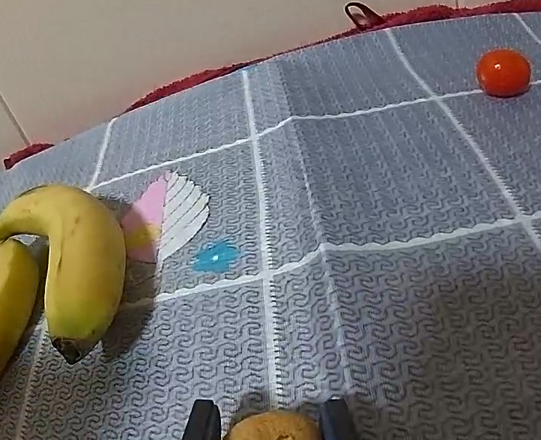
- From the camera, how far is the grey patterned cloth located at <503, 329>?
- The camera is 5.0 inches from the grey patterned cloth located at <503, 329>.
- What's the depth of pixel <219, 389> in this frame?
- Approximately 5.5 inches.
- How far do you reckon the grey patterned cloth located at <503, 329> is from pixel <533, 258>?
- Looks like 1.3 inches.
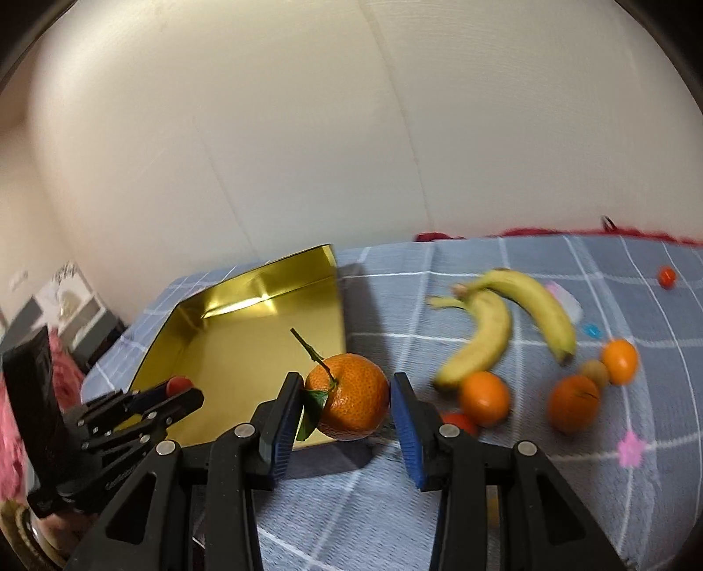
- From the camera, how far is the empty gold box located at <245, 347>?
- The camera is 12.5 inches from the empty gold box located at <245, 347>.
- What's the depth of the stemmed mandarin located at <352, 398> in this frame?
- Approximately 4.2 inches.
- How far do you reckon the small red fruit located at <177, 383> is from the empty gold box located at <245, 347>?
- Looks like 5.5 inches.
